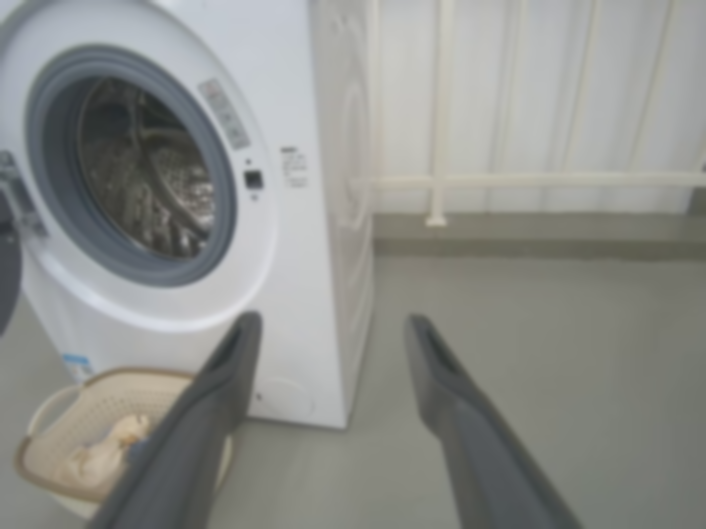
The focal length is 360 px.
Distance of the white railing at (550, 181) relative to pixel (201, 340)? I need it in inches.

Approximately 44.0 in

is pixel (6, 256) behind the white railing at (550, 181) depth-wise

No

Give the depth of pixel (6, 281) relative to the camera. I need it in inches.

Approximately 19.8 in

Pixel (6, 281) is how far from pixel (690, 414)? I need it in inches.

Approximately 45.3 in

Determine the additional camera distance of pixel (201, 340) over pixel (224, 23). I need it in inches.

Approximately 8.8 in

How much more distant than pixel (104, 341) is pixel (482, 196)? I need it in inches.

Approximately 28.0 in

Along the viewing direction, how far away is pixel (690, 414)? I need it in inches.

Approximately 25.1 in

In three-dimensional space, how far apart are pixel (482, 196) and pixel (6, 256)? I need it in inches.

Approximately 52.3 in

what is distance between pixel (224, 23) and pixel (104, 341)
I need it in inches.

Approximately 22.9 in

